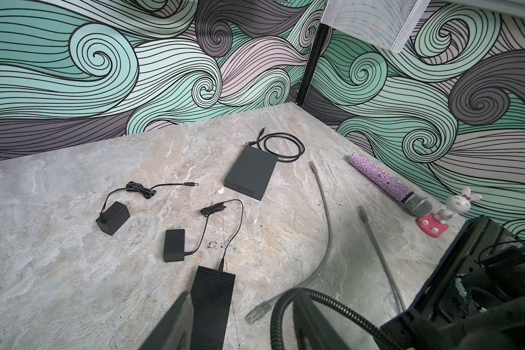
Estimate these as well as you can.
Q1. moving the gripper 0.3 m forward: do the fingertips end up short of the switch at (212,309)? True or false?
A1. False

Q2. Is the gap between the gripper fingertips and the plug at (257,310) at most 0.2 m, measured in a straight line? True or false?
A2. False

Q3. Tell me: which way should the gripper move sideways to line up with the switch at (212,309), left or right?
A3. Left

